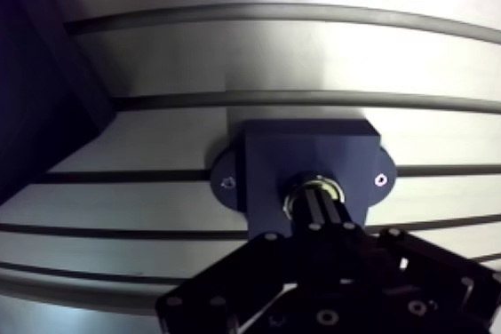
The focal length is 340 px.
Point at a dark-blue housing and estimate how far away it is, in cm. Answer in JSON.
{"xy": [272, 160], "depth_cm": 18.3}
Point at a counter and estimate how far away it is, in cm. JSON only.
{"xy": [432, 110], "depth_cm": 19.6}
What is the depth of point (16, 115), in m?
0.18
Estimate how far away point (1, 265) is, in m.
0.27
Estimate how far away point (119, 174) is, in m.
0.22
